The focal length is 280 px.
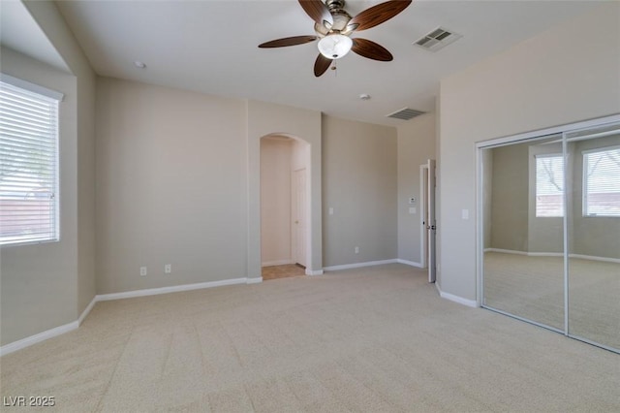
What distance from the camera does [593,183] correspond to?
108 inches

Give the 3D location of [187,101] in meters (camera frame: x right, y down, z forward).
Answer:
(-1.92, -1.65, 4.35)

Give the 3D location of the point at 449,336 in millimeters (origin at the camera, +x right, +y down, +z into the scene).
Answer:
(1389, 1302, 2770)

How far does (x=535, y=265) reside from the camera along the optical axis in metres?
3.35

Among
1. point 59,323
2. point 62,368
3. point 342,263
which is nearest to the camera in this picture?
point 62,368

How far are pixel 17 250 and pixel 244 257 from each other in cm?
275

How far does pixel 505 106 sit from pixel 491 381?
289 centimetres

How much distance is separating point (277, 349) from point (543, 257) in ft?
10.3

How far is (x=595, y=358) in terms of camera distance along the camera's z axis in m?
2.36

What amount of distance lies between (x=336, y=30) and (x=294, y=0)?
0.45 meters

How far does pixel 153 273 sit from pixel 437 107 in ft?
16.5

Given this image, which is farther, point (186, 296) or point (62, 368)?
point (186, 296)

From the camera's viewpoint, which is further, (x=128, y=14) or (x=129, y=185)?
(x=129, y=185)

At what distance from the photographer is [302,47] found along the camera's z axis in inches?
123

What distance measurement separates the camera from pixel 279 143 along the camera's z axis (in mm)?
6379

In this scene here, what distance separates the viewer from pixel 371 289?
4.33 metres

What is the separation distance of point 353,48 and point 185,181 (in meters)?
3.12

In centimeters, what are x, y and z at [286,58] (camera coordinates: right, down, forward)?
(-29, -178, 334)

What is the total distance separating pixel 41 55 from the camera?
8.53 feet

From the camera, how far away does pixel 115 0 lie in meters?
2.40

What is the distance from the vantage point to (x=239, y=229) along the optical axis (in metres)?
4.72

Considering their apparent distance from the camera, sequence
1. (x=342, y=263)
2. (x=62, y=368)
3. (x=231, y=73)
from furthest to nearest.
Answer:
1. (x=342, y=263)
2. (x=231, y=73)
3. (x=62, y=368)

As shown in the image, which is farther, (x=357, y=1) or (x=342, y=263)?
(x=342, y=263)
